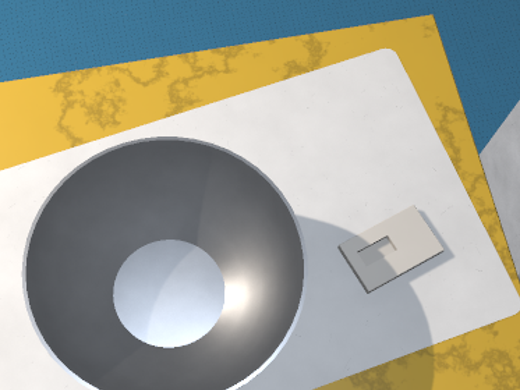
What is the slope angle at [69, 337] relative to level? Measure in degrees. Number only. 52
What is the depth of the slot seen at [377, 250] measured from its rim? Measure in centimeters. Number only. 0.6
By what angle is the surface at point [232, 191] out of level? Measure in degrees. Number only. 55
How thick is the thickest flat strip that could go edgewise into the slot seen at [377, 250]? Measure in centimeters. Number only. 1.6
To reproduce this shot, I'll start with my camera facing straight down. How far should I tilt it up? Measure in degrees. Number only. 23
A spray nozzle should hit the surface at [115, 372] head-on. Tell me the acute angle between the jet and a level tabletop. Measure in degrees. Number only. 43
